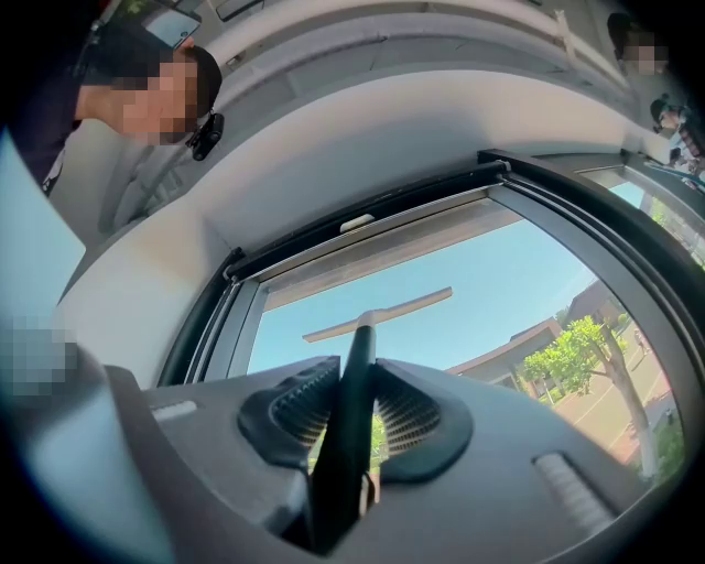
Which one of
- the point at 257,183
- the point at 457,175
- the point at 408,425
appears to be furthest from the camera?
the point at 257,183

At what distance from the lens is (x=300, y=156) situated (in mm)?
357

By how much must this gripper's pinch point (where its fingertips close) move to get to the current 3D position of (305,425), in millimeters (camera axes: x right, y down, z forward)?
(-20, 25, -35)

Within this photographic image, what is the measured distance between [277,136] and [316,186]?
0.166 meters

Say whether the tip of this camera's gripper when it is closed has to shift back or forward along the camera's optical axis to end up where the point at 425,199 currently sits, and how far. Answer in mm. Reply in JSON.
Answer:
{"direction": "forward", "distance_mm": 212}

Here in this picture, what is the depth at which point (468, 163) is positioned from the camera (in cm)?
38.6

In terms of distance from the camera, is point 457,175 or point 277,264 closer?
point 457,175

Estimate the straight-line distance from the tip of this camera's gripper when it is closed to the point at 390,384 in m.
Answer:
0.034

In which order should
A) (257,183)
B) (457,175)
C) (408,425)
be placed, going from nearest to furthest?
(408,425) < (457,175) < (257,183)

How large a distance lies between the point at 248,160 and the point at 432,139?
19.18 inches

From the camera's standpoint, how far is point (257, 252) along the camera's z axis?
16.16 inches

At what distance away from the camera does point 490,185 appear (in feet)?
0.965

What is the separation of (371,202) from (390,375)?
33.4 centimetres

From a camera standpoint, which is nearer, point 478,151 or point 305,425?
point 305,425

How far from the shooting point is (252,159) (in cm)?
33.8

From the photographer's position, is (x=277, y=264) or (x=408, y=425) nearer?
(x=408, y=425)

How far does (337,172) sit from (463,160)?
1.211ft

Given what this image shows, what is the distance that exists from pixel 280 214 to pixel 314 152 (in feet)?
0.653

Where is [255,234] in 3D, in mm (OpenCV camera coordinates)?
(-328, -149, 483)

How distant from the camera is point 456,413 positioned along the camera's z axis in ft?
0.161

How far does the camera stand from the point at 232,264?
0.425 metres

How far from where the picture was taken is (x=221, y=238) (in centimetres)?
47.4

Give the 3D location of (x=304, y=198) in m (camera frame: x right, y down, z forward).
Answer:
(-0.146, -0.228, 0.432)

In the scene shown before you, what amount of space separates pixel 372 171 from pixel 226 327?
540 mm

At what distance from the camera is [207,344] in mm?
275

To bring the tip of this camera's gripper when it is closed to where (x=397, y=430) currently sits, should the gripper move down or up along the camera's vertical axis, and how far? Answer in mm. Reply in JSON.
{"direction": "down", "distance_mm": 35}

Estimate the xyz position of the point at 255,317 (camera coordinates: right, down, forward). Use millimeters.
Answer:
(-291, 108, 431)
